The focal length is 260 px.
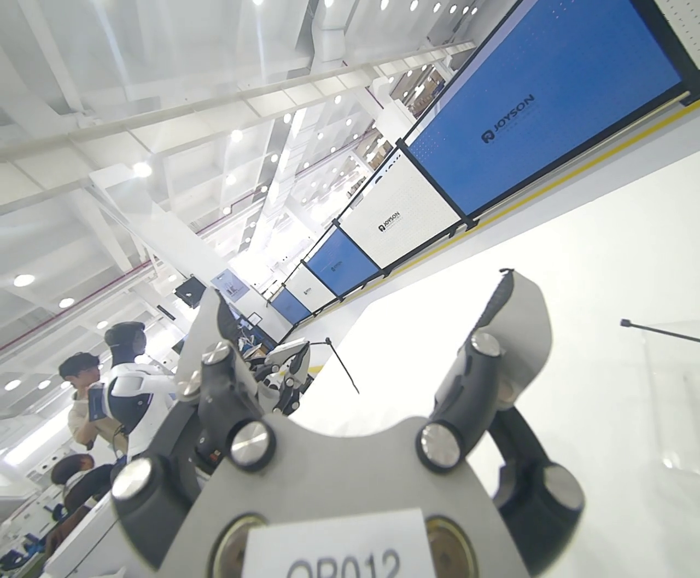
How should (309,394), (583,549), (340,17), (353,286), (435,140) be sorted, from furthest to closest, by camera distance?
(340,17)
(353,286)
(435,140)
(309,394)
(583,549)

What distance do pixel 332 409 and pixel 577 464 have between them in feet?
1.311

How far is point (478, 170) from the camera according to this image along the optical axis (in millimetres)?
2181

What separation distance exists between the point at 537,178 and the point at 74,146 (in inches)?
292.80

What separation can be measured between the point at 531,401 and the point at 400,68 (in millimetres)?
10178

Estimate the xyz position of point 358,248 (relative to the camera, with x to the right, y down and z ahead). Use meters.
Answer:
(0.081, -0.416, 3.453)

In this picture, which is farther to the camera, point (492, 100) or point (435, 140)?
point (435, 140)

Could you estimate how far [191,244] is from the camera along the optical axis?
5.395 m

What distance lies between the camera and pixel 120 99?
4703mm

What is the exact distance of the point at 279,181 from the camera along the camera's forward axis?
7.329 m

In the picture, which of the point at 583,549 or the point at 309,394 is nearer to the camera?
the point at 583,549

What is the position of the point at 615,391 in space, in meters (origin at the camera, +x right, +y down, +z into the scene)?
(0.200, 0.086, 0.187)

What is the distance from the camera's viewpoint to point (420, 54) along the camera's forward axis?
749.8cm

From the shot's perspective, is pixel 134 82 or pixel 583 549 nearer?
pixel 583 549

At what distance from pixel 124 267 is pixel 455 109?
8405mm

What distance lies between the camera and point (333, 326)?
352.7 centimetres

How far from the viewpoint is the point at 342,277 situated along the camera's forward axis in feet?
13.083

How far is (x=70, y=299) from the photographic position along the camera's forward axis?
236.96 inches

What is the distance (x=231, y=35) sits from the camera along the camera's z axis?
5001mm

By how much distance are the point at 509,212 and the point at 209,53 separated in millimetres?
6707

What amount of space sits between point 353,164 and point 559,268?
28.282 ft

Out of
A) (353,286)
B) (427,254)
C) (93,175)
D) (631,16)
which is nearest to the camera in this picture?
(631,16)

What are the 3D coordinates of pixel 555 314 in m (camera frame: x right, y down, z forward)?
(0.227, 0.040, 0.276)
